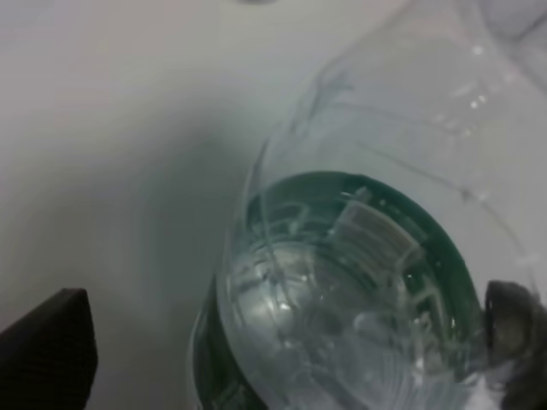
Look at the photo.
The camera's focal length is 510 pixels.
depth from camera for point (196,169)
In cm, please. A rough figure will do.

20 cm.

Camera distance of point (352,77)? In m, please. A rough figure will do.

0.25 m.

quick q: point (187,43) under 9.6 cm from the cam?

No.

